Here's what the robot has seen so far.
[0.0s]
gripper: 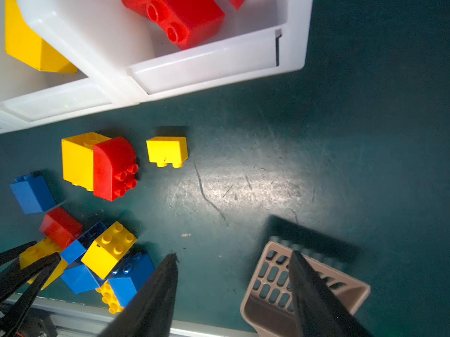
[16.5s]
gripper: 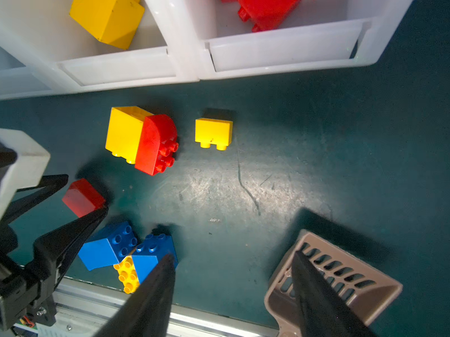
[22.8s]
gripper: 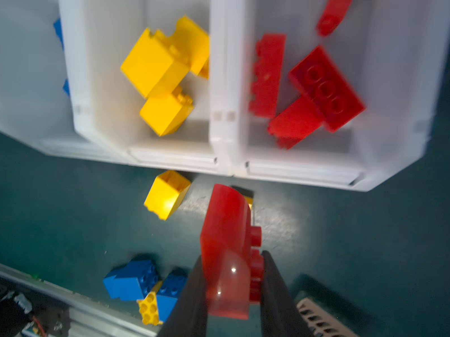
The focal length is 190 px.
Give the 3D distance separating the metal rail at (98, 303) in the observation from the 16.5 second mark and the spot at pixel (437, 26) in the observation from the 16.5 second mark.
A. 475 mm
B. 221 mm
A
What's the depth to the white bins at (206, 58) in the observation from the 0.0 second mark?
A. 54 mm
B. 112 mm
B
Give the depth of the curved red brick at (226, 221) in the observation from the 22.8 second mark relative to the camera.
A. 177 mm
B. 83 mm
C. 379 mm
B
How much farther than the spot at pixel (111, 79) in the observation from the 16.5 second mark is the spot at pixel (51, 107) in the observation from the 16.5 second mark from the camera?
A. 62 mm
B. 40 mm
A
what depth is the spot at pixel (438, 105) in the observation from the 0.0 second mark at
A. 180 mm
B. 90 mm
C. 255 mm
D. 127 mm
D
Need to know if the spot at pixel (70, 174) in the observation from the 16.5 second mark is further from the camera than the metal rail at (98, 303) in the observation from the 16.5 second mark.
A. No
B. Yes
A
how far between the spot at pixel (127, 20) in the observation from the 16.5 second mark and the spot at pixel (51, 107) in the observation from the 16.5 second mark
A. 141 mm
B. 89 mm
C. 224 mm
A
